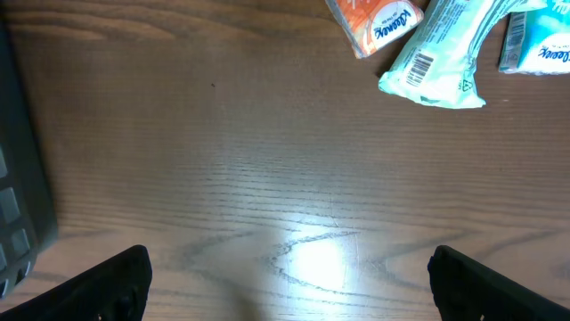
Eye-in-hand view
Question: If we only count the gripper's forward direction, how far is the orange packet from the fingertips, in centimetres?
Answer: 16.1 cm forward.

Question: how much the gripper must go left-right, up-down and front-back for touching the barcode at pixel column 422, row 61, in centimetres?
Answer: It's 10.2 cm to the right, 4.5 cm up and 15.7 cm forward.

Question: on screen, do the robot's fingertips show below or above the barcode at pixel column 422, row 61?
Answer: The robot's fingertips appear below the barcode at pixel column 422, row 61 in the image.

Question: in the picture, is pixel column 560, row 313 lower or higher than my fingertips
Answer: Pixel column 560, row 313 is lower in the picture.

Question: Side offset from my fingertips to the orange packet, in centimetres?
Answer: Around 6.4 cm to the right.

